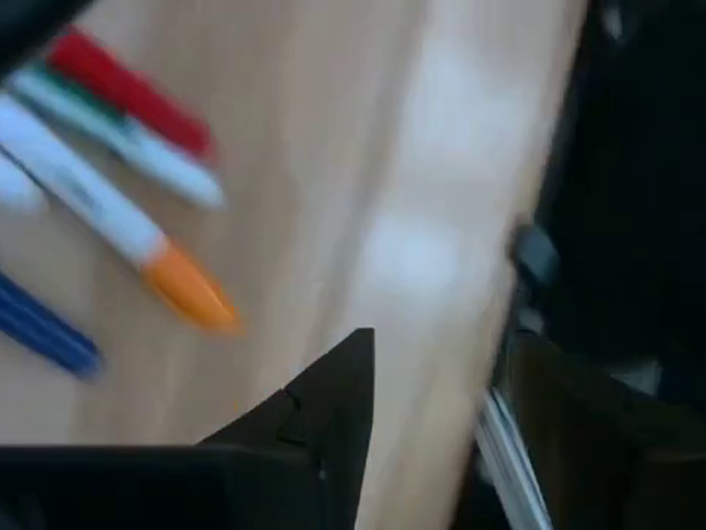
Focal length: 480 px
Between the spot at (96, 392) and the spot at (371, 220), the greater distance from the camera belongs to the spot at (371, 220).
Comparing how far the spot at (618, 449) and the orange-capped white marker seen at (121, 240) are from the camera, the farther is the orange-capped white marker seen at (121, 240).
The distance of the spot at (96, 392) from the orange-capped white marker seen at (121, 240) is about forty-eight millimetres.
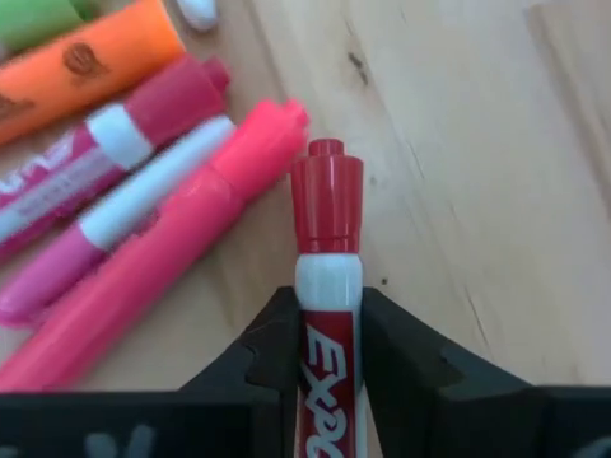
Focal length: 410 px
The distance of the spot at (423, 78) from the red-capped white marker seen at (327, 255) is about sixty-six millimetres.
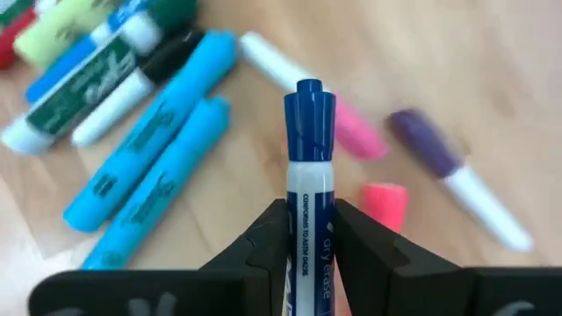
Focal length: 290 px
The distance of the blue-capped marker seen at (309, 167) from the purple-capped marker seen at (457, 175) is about eighty-three millimetres.
